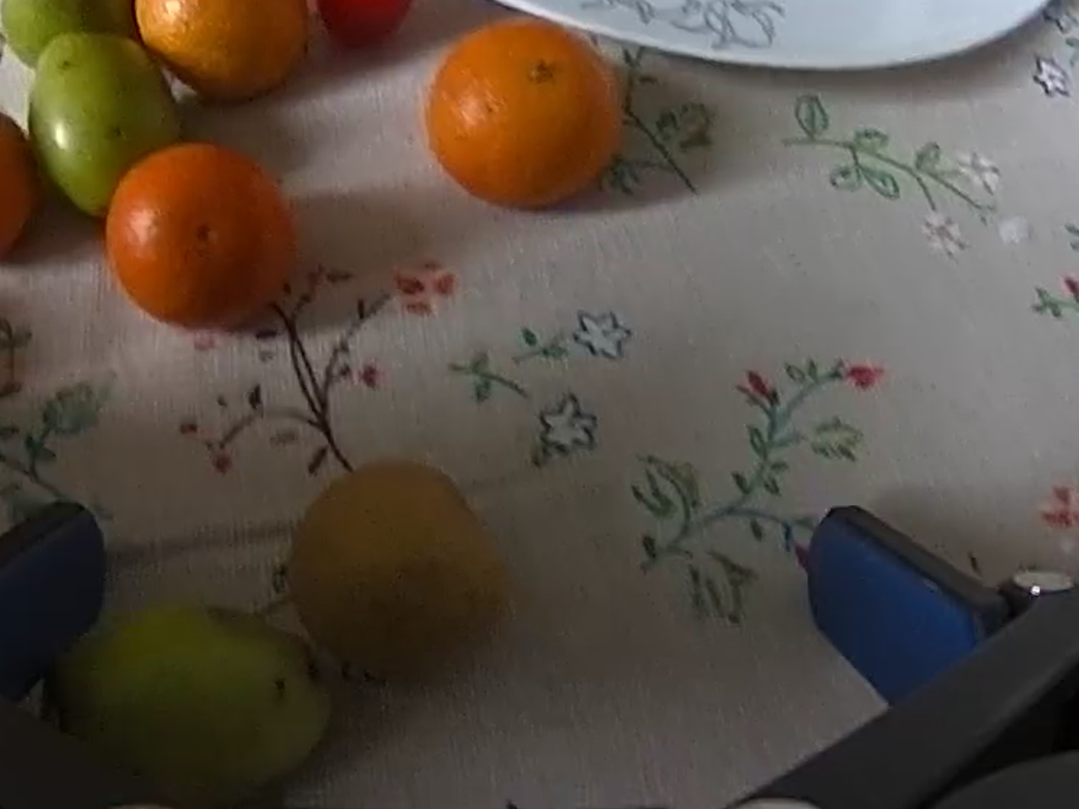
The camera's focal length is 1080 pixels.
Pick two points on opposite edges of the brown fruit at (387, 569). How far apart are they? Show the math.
Physical size ≈ 3.0 cm
Opposite edges: (329, 482), (451, 664)
Size in pixels = √((451 - 329)² + (664 - 482)²) = 219 px
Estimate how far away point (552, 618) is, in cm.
15.0
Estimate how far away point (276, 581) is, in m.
0.153
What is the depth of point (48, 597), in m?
0.117
